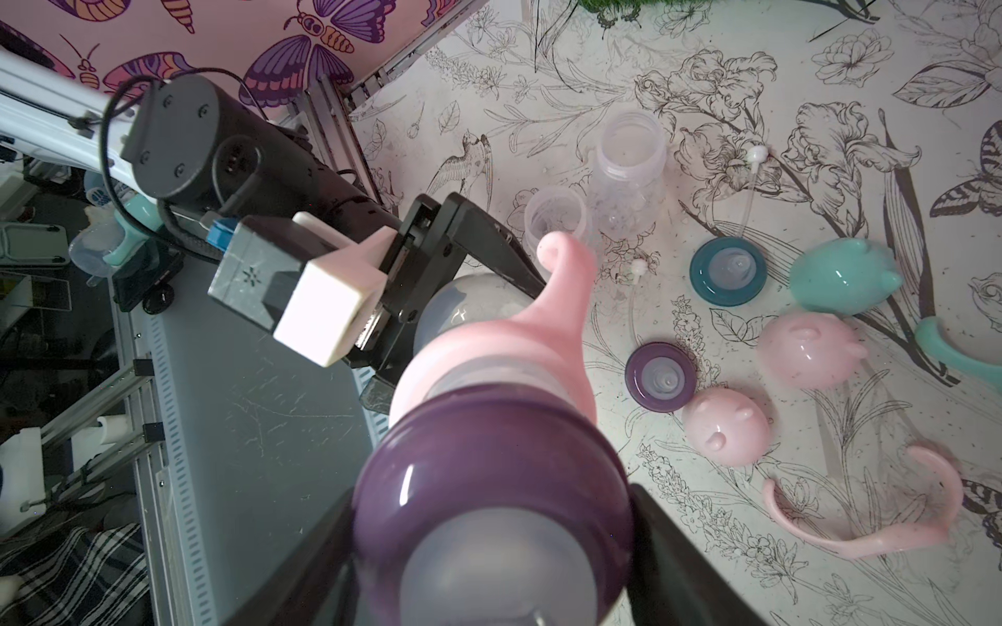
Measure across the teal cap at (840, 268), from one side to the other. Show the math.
Actual size ~ 6.5 cm
Edges: (830, 241), (857, 313)
Apparent size = sqrt((857 - 830)**2 + (313 - 241)**2) = 77 px
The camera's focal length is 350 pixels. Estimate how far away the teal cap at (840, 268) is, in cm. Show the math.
Distance = focal length * actual size / apparent size = 350 * 6.5 / 77 = 29.5 cm
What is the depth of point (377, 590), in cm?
7.5
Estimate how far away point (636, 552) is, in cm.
8.7
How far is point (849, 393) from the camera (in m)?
0.330
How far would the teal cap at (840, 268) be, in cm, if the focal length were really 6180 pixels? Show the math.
Distance = focal length * actual size / apparent size = 6180 * 6.5 / 77 = 521.7 cm
